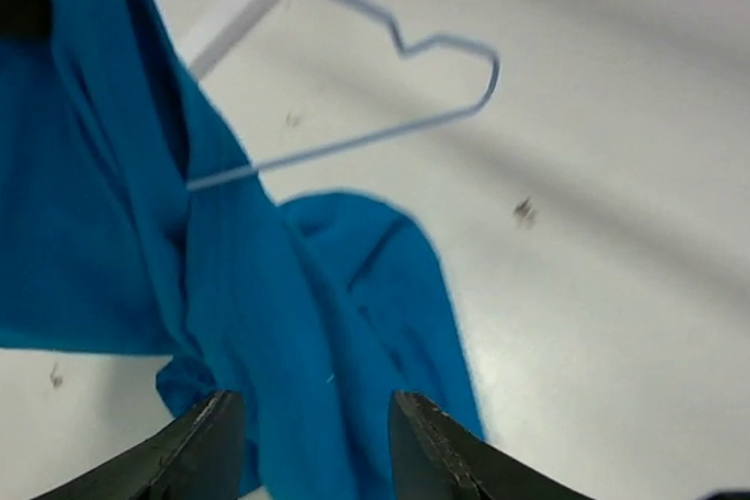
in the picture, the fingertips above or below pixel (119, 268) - Below.
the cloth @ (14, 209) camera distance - 8.3in.
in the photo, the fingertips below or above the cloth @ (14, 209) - Below.
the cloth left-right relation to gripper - Left.
